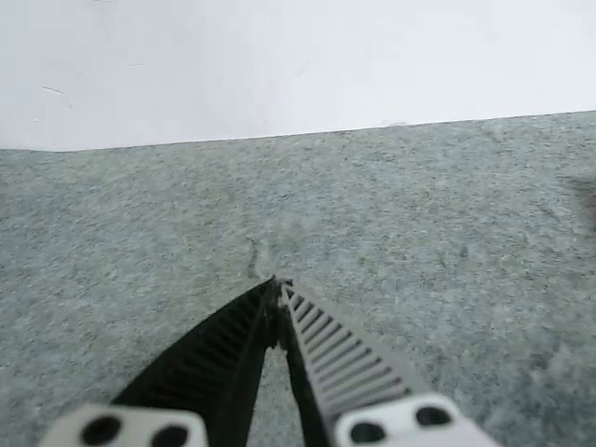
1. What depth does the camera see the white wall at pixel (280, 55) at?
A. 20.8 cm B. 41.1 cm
B.
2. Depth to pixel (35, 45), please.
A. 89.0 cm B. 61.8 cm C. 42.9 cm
C.
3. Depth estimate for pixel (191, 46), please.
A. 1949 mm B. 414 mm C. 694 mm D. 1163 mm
B.
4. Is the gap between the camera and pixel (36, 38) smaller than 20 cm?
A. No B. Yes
A.
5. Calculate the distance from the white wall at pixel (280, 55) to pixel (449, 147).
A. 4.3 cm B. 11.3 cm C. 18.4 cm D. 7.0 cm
C.
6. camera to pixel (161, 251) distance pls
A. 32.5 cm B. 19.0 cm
A.
